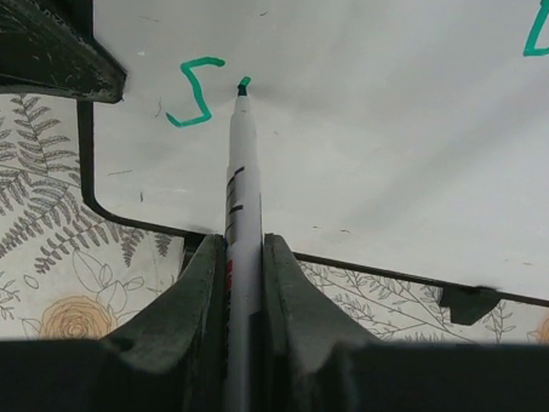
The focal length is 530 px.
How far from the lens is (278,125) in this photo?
189 mm

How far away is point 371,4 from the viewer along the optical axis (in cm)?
14.5

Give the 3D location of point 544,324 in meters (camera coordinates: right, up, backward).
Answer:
(0.164, -0.071, -0.329)

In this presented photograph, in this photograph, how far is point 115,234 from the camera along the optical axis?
269 millimetres

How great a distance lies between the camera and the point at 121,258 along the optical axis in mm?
272

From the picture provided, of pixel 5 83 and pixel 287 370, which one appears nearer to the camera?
pixel 287 370

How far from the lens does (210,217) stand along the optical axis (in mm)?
241

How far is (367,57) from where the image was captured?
0.527 ft

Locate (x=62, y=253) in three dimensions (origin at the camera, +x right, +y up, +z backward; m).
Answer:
(-0.110, -0.025, -0.266)

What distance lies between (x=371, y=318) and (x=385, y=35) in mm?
191

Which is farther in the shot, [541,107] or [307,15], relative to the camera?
[541,107]

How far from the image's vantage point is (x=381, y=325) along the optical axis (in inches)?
12.13

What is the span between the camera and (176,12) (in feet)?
0.493

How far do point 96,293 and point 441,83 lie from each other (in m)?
0.200

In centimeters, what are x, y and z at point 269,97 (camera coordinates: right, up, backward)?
(-0.2, 3.7, -17.7)

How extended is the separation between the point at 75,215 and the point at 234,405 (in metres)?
0.197

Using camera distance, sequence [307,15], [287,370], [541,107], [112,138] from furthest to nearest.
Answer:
1. [112,138]
2. [541,107]
3. [307,15]
4. [287,370]

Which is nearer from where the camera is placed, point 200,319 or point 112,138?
point 200,319

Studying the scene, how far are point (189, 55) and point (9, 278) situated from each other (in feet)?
0.560

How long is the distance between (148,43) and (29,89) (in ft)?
0.140

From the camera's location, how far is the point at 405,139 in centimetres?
19.1

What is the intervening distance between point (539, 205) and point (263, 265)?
147 mm

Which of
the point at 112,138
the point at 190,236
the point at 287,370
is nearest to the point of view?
the point at 287,370
